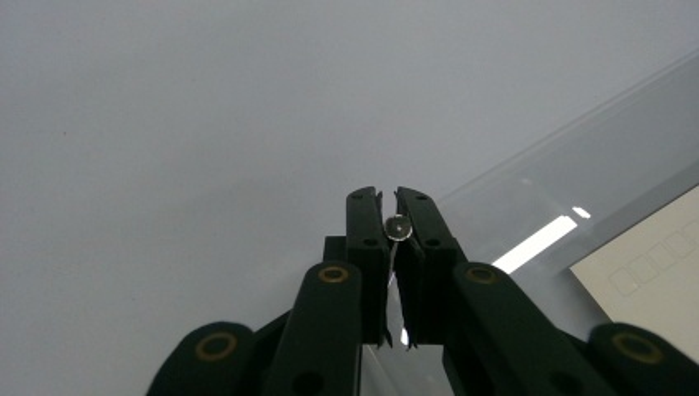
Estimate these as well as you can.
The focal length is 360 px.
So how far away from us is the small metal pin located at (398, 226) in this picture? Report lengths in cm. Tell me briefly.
The z-distance from the camera to the small metal pin located at (398, 226) is 8.7 centimeters.
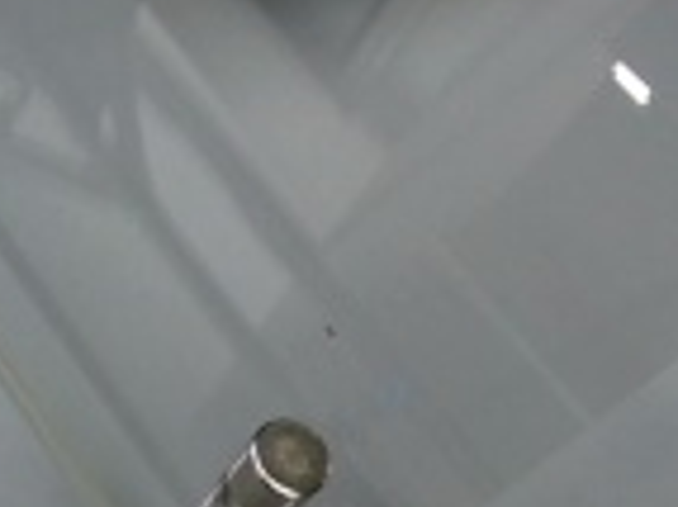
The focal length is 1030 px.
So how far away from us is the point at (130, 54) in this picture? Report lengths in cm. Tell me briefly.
The z-distance from the camera to the point at (130, 54) is 16.3 centimeters.
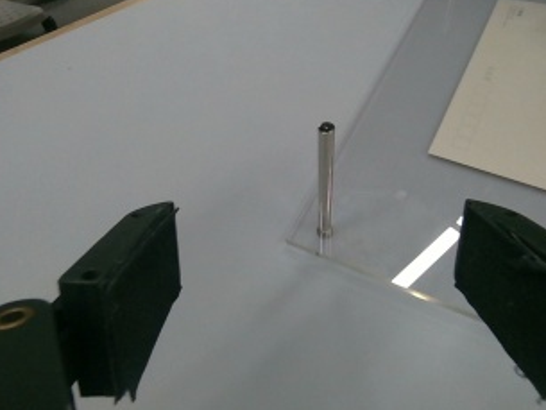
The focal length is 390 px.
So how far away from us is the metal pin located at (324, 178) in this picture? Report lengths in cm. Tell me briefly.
The z-distance from the camera to the metal pin located at (324, 178) is 15.6 centimeters.
